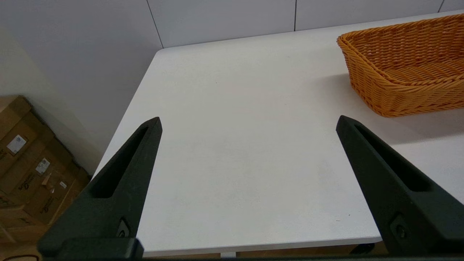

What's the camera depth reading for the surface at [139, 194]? about 8.6 cm
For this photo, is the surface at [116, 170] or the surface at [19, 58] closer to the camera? the surface at [116, 170]
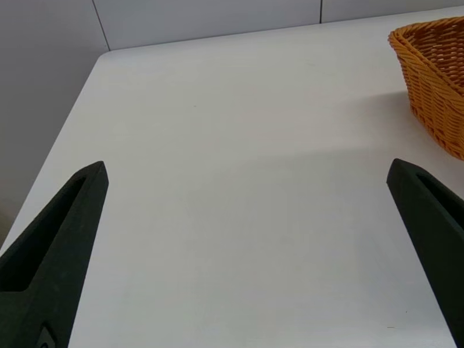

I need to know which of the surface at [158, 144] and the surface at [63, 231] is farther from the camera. the surface at [158, 144]
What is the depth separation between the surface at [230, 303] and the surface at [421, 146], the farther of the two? about 12.1 cm
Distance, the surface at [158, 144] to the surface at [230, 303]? about 23.9 cm
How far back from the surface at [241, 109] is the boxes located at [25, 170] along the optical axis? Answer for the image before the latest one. about 40.0 cm
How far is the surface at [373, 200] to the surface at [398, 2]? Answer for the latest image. about 47.3 cm
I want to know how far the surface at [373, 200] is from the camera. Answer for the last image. about 37.6 cm
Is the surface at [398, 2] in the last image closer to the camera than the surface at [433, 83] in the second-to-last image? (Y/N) N
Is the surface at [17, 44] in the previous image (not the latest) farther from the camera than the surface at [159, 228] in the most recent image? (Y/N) Y
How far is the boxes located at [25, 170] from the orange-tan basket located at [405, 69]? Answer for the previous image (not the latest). about 122.0 cm
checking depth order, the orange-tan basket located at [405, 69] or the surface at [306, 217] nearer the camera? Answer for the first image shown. the surface at [306, 217]
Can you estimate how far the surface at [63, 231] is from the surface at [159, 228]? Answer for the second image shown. about 29.1 cm
